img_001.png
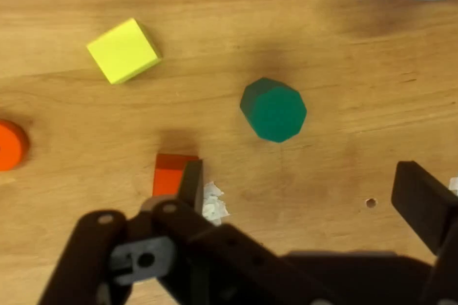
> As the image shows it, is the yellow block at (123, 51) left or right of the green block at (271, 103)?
left
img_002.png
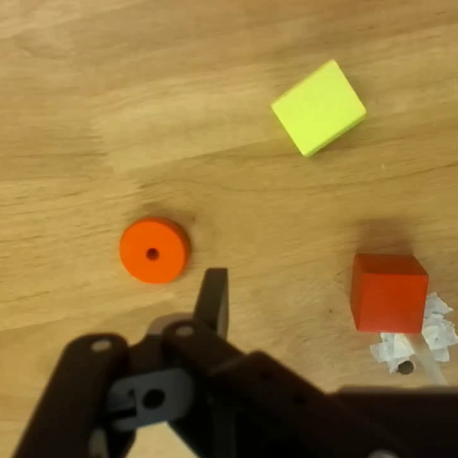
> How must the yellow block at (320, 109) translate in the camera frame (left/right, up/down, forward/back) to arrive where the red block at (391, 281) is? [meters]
0.036 to the right / 0.078 down / 0.019 forward
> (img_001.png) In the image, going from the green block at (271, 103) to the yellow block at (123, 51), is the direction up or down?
up
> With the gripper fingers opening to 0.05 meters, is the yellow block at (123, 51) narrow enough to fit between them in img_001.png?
yes
